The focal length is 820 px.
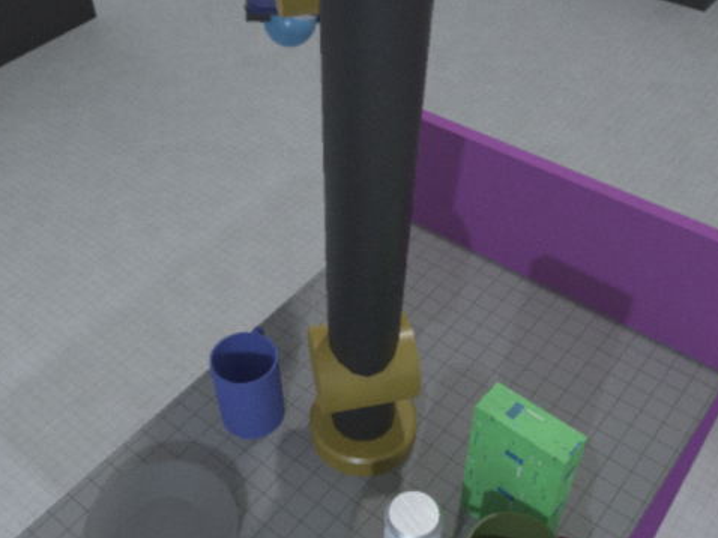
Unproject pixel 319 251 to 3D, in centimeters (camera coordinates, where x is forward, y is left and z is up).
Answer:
(228.9, 11.1, 4.8)

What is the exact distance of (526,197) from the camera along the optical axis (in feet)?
3.483

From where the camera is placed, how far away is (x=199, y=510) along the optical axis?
0.888 meters

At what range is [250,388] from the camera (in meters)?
0.891

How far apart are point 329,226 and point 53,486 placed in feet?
4.496

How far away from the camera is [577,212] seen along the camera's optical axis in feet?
3.358

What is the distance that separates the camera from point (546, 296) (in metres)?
1.117

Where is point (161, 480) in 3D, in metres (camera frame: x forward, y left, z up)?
(0.905, 0.221, -0.236)

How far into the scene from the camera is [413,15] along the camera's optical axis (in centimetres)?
50.5

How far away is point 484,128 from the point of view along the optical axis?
8.826 feet

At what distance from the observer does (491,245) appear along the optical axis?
1.152 metres

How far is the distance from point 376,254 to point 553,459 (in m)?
0.244

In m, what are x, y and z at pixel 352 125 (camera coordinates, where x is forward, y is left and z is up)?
(0.568, 0.005, 0.098)

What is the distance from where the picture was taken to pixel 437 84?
2.877 m
